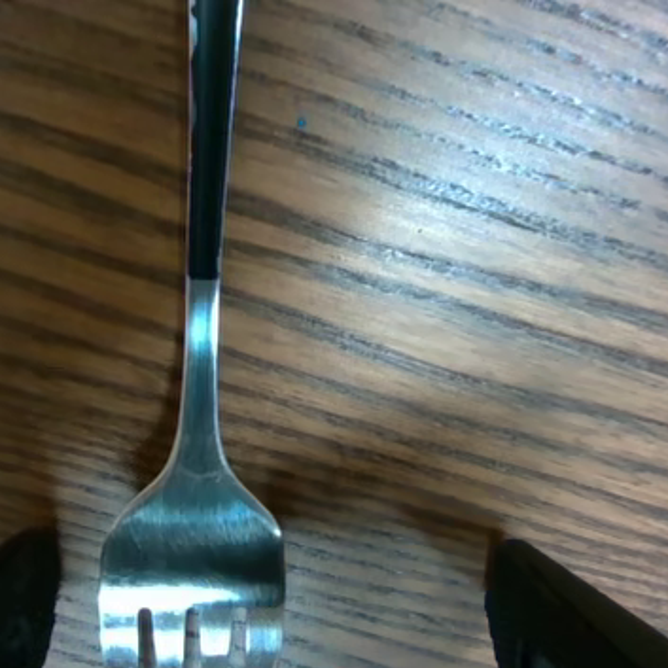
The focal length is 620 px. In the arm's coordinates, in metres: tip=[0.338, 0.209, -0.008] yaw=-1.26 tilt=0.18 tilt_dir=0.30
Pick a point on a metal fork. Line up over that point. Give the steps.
Metal fork: pixel (193, 472)
Going straight down, the gripper lands at: (268, 559)
Error right in the picture ≈ -0.010 m
Error up in the picture ≈ 0.017 m
Picture right, in the arm's axes = (cos(yaw), sin(yaw)) = (cos(-1.26), sin(-1.26)) = (0.306, -0.952)
Picture up, in the arm's axes = (-sin(yaw), cos(yaw)) = (0.952, 0.306)
Move = error right × picture right + error up × picture up = -0.010 × (0.306, -0.952) + 0.017 × (0.952, 0.306) = (0.013, 0.015) m
New position = tip + move = (0.338, 0.209) + (0.013, 0.015) = (0.351, 0.224) m
Distance to move = √(0.013² + 0.015²) = 0.01985 m
Lined up to begin with (within 0.02 m)? 0.01985 < 0.02, so yes
